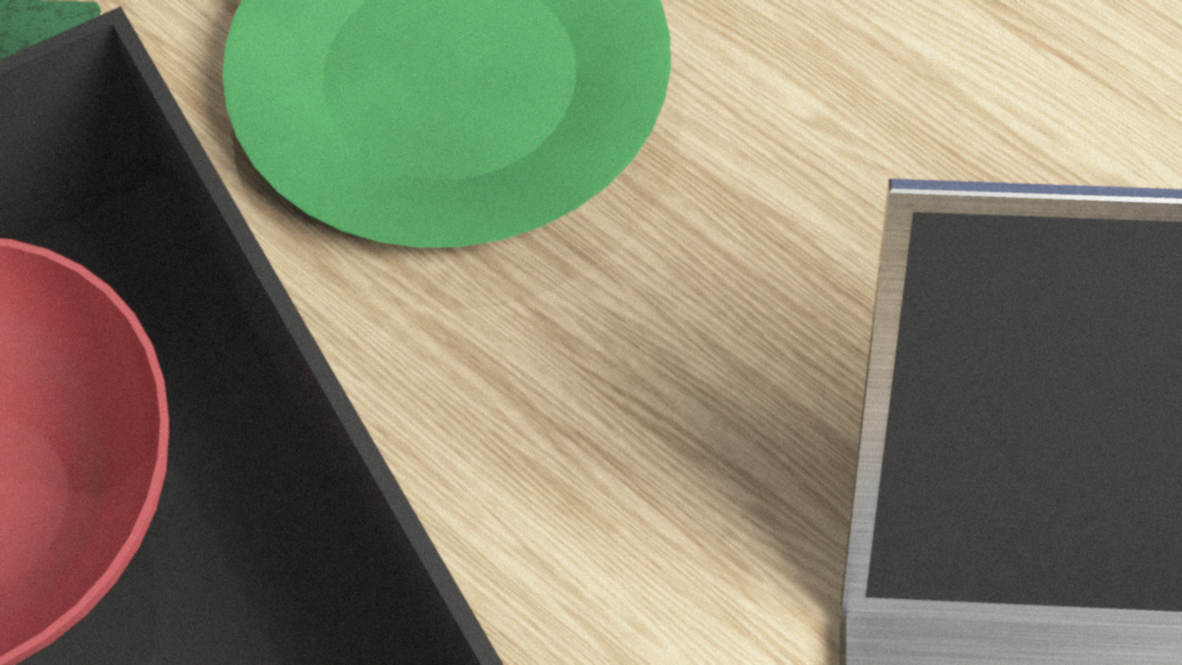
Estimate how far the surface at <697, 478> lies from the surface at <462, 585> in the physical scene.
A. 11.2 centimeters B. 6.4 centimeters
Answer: A
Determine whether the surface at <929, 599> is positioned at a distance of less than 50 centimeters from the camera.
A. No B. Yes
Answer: A
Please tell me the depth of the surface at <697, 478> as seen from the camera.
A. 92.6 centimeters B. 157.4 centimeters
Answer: A
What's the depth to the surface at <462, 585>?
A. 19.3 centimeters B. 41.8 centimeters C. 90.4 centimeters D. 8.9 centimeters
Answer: C
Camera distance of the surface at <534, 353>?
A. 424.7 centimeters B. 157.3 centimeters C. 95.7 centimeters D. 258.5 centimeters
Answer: C
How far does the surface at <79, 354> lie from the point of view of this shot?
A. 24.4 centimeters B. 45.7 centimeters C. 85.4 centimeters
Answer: C
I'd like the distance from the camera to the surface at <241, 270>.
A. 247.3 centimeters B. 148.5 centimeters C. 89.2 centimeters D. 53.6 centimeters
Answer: C
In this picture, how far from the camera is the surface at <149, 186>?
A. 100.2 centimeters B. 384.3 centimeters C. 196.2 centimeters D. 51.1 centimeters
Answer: A
